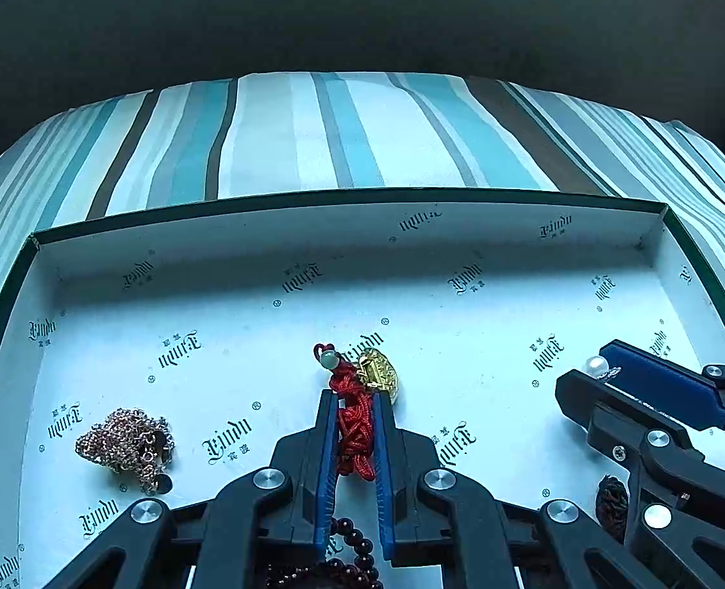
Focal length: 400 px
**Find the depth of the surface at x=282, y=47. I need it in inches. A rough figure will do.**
approx. 19 in

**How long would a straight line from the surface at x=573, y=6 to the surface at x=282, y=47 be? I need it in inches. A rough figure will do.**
approx. 19 in

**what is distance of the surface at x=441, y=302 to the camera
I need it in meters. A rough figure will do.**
approx. 0.16 m

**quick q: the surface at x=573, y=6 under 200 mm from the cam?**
nope

